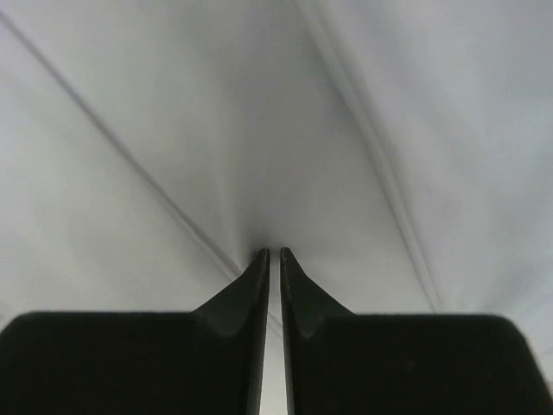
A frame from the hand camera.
depth at the spot at 275,223: 14 centimetres
which farther the spot at 498,202 or the spot at 135,282: The spot at 135,282
camera-to-spot at 237,105 distance: 12 centimetres
depth margin the spot at 34,282 over the spot at 373,121: 4 centimetres
distance camera to the spot at 4,277: 16 centimetres
